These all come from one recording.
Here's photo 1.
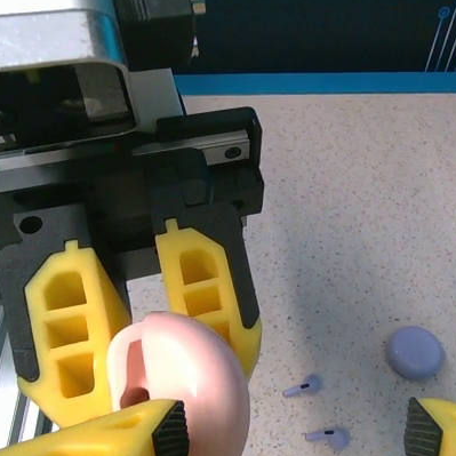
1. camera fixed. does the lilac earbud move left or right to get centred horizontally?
Left
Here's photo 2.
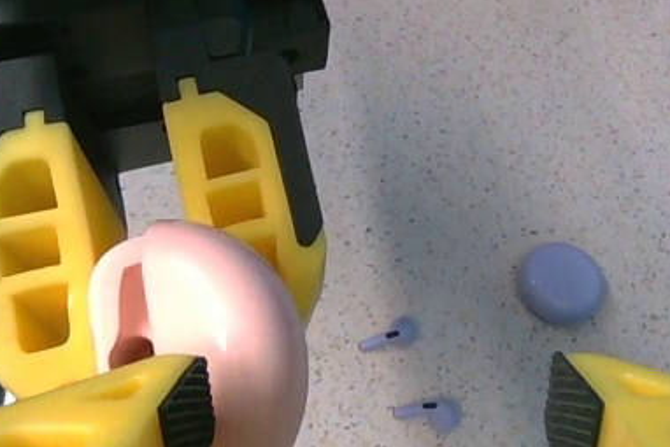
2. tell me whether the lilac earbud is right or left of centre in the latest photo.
Right
